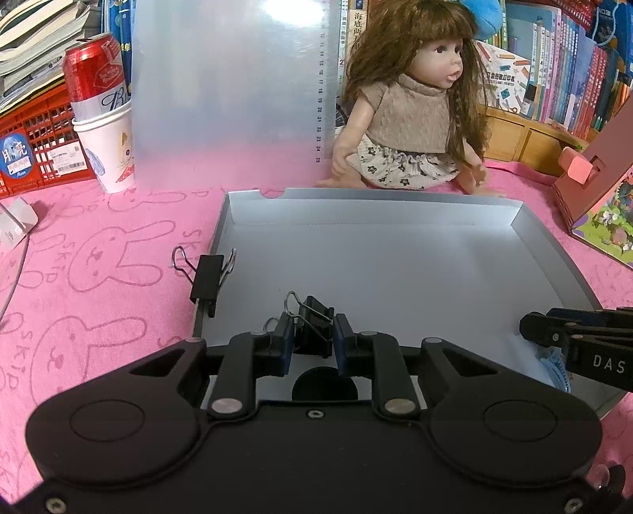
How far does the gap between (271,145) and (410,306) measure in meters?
0.21

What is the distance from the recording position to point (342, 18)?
0.895 feet

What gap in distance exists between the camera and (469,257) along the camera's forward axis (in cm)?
23.3

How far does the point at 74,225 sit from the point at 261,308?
0.776ft

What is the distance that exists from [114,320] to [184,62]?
25.2 centimetres

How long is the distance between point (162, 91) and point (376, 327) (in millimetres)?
300

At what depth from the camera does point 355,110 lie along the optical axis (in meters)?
0.29

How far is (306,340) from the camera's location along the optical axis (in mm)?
157

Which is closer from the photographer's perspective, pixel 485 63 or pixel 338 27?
pixel 338 27

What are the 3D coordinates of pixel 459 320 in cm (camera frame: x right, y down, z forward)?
(10.1, 5.0, 18.6)

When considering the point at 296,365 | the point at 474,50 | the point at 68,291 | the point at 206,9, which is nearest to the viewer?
the point at 296,365

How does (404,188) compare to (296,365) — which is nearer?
(296,365)

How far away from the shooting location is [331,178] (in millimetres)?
277

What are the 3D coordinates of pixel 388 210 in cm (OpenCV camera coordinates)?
(6.2, -3.4, 24.6)

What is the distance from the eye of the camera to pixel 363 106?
281 millimetres

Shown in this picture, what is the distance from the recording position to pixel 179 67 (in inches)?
9.39

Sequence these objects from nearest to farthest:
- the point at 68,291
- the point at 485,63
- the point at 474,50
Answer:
1. the point at 68,291
2. the point at 474,50
3. the point at 485,63

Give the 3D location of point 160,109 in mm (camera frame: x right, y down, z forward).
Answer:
(-163, -147, 254)

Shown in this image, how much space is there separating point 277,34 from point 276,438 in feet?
1.03

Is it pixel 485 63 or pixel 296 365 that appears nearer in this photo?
pixel 296 365

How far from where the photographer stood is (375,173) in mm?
320

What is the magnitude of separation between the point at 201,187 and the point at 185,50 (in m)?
0.15

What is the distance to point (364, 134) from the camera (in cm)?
31.1
